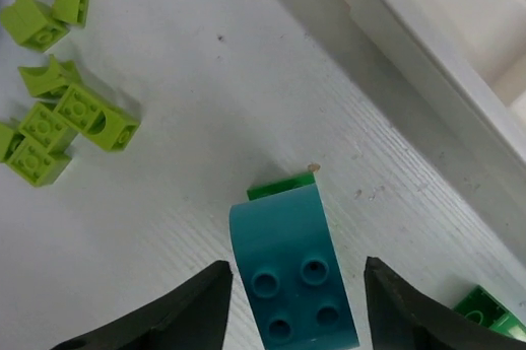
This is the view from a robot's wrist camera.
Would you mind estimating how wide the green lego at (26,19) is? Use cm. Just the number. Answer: 1.9
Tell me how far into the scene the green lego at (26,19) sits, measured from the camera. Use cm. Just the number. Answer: 15.9
